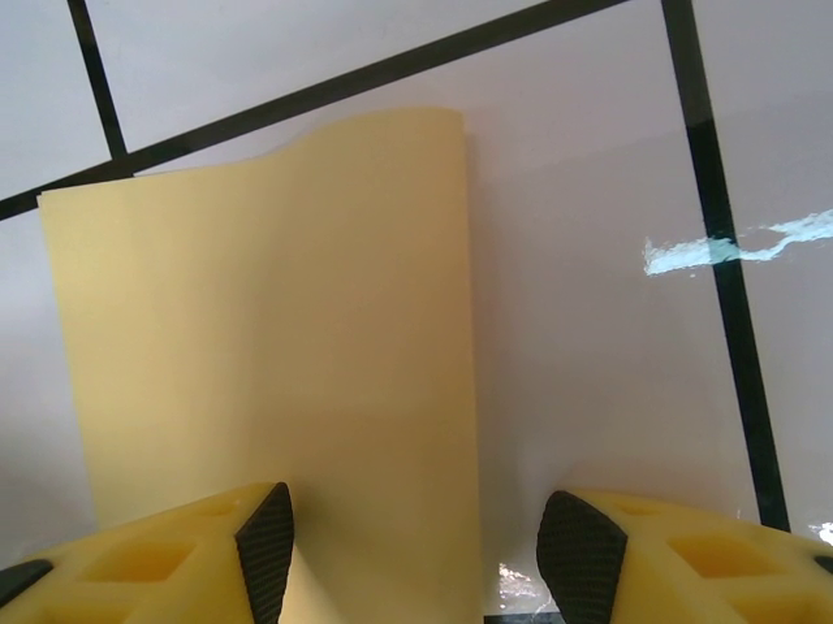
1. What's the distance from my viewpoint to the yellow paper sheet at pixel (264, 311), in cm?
About 9 centimeters
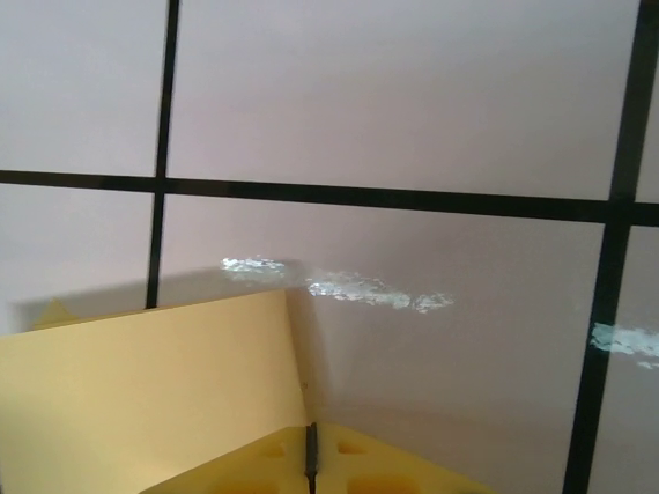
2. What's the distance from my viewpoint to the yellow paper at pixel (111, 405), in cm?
About 12 centimeters
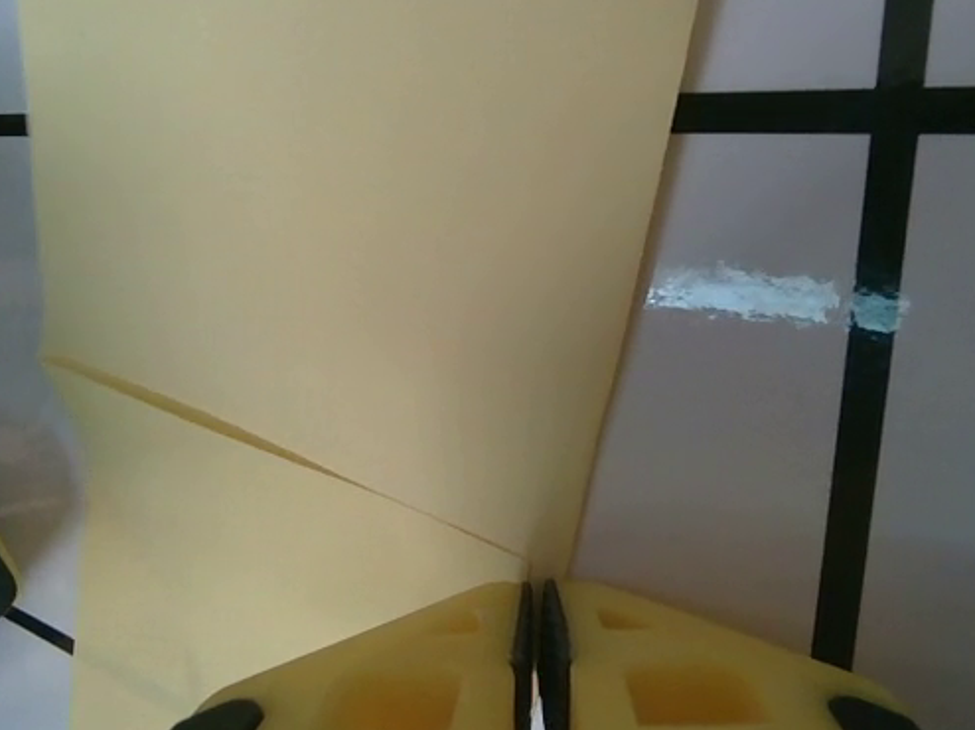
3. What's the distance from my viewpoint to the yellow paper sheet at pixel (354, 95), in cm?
About 10 centimeters
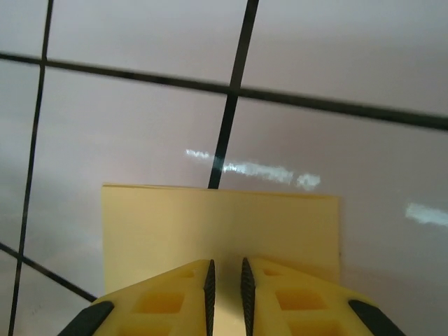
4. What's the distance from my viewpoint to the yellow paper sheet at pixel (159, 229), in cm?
About 11 centimeters
